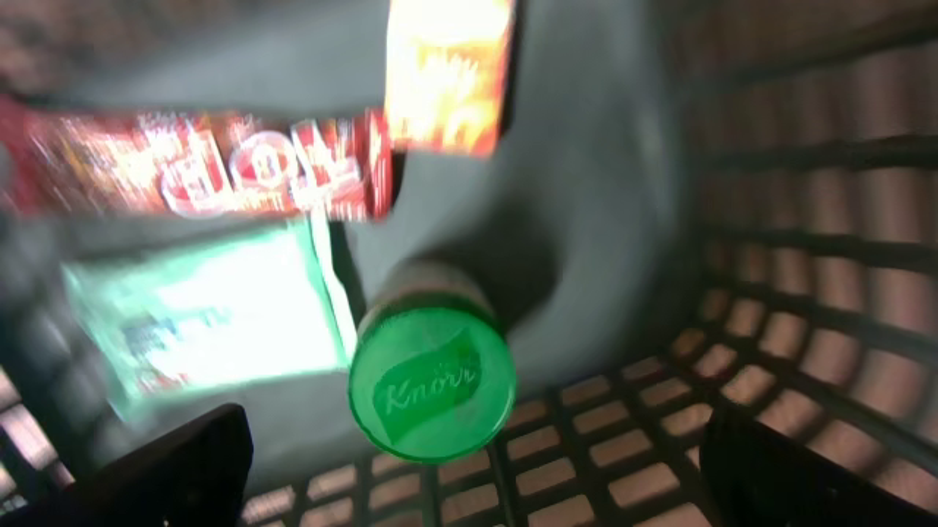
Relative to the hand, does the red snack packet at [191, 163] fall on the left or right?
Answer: Left.
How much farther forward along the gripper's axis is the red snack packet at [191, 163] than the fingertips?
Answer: 0.152 m.
